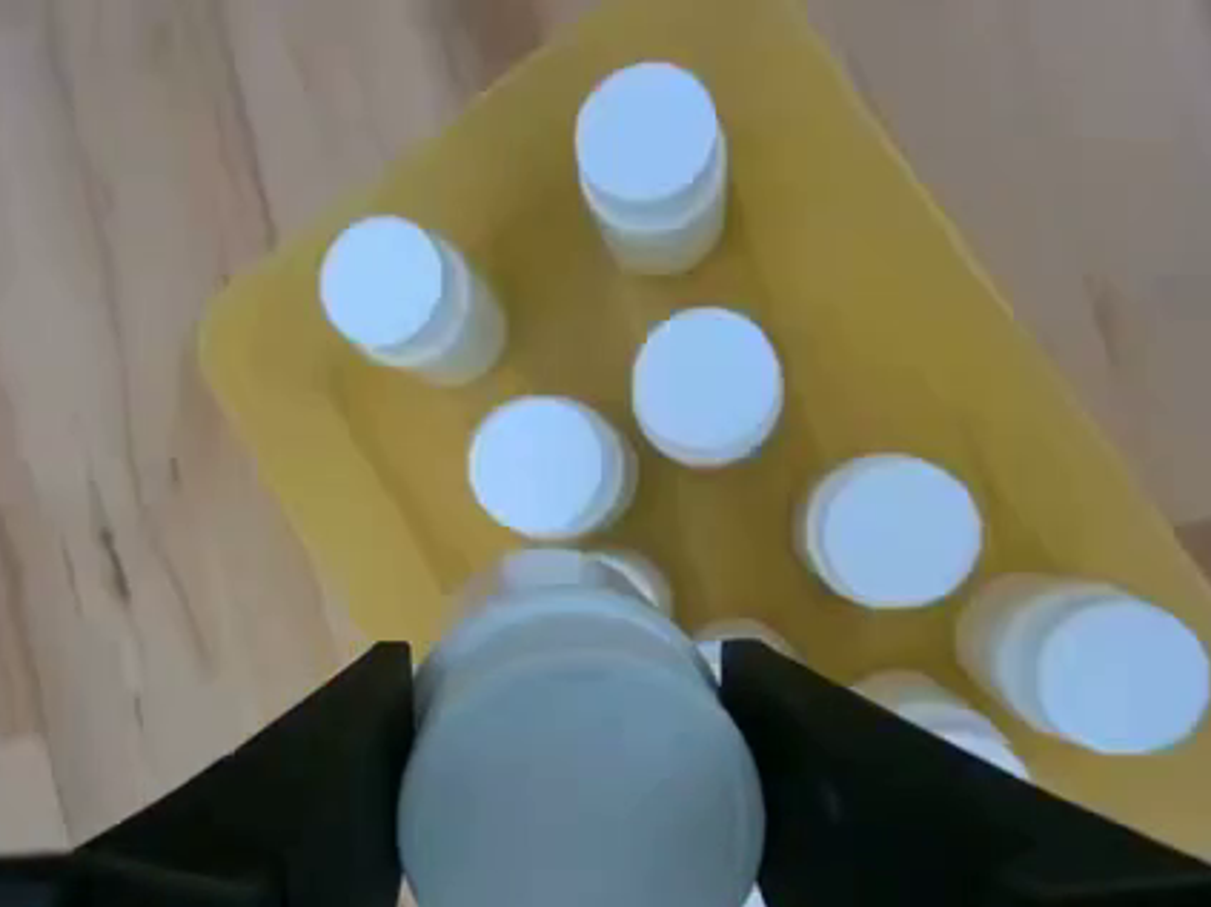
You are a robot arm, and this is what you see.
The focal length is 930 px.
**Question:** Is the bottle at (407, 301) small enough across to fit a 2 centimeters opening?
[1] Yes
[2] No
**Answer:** 2

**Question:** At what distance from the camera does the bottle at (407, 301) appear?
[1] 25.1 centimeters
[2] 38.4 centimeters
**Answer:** 1

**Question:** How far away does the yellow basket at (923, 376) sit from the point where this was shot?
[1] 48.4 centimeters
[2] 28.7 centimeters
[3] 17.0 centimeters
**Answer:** 2

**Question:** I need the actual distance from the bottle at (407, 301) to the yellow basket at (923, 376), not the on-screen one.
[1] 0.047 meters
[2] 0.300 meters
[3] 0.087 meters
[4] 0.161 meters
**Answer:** 4

